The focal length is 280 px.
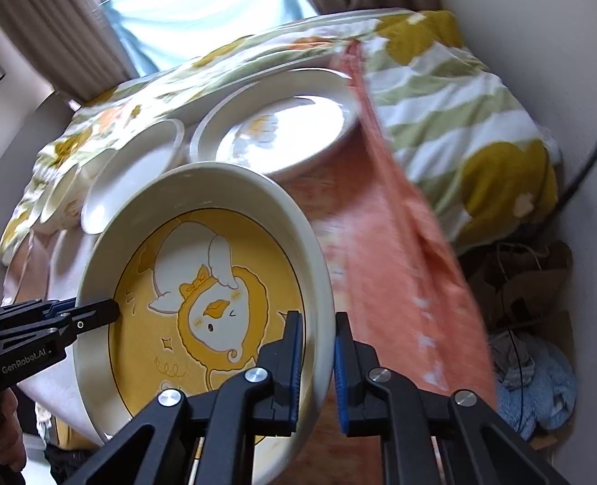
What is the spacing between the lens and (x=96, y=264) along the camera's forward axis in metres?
0.18

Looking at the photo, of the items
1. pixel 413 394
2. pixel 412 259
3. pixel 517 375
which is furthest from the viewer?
pixel 517 375

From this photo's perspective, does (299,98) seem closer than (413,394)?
No

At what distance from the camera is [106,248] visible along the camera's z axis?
180 mm

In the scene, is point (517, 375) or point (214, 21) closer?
point (517, 375)

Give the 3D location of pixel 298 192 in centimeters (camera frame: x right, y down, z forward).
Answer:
(0.0, -4.3, 24.1)

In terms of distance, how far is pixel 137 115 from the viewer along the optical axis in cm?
93.9

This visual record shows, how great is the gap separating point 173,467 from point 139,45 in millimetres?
1888

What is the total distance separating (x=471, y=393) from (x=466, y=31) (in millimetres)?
1187

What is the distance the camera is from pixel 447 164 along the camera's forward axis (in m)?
0.41

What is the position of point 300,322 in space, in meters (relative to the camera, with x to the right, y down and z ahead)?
(0.000, 0.033, 0.113)

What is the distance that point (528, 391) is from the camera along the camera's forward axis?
426 millimetres

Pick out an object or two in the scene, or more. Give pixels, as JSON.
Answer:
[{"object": "floor", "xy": [37, 468]}, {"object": "orange cloth", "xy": [405, 258]}]

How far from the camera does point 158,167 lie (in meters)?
0.34

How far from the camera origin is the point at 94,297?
0.17 m

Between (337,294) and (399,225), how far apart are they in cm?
6.2

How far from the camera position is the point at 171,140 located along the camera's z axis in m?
0.35

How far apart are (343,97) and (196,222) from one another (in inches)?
7.57
